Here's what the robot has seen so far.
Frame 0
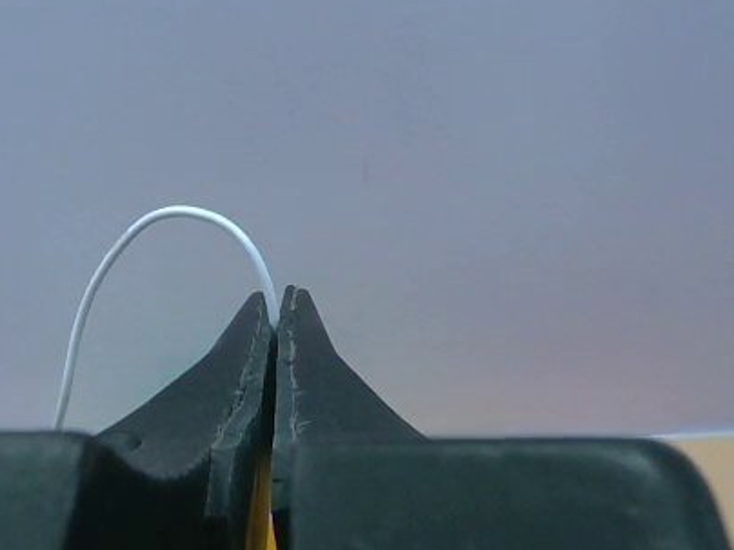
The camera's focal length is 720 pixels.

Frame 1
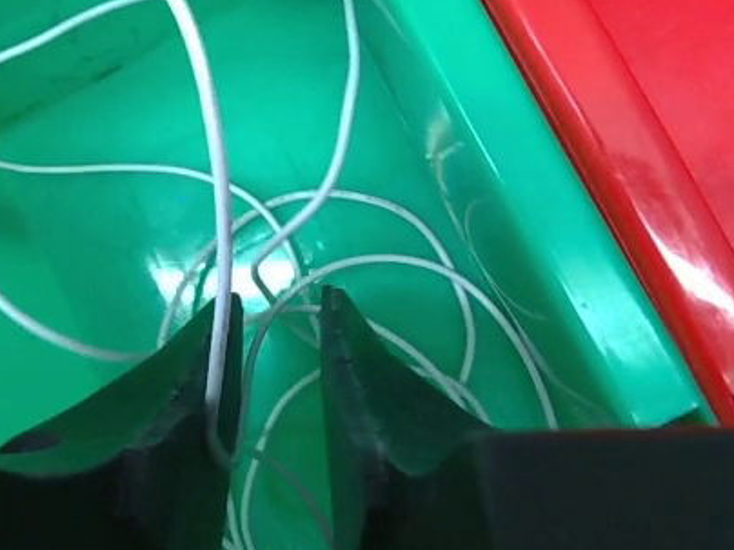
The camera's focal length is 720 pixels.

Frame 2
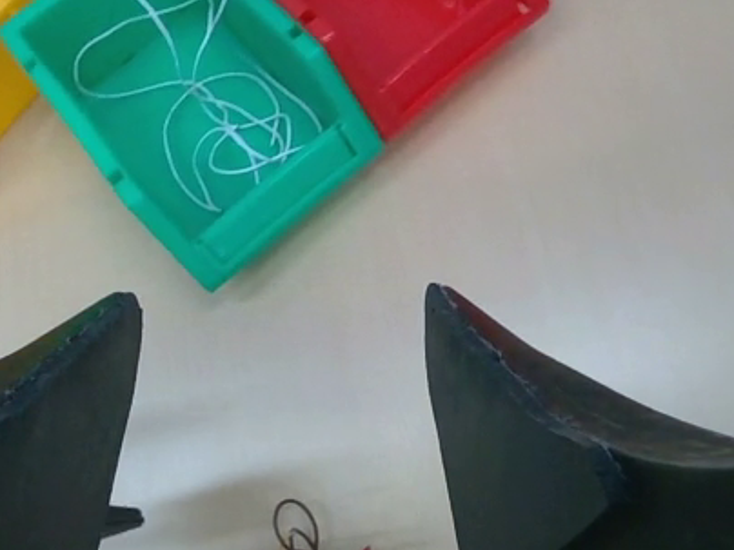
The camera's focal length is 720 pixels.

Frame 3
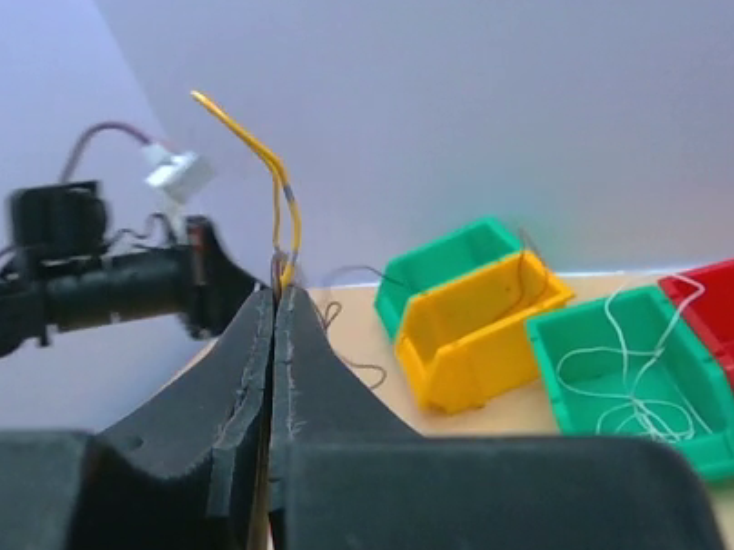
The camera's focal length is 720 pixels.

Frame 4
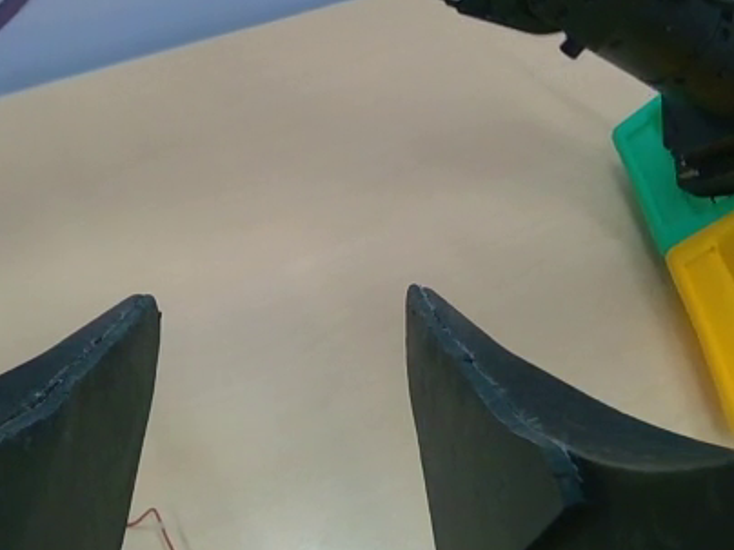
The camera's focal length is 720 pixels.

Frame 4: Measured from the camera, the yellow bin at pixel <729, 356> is 38.5 centimetres away.
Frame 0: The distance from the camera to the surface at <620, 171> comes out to 59.5 centimetres.
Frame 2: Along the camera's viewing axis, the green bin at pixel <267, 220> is 36.2 centimetres out.
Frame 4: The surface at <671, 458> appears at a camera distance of 6.5 centimetres.
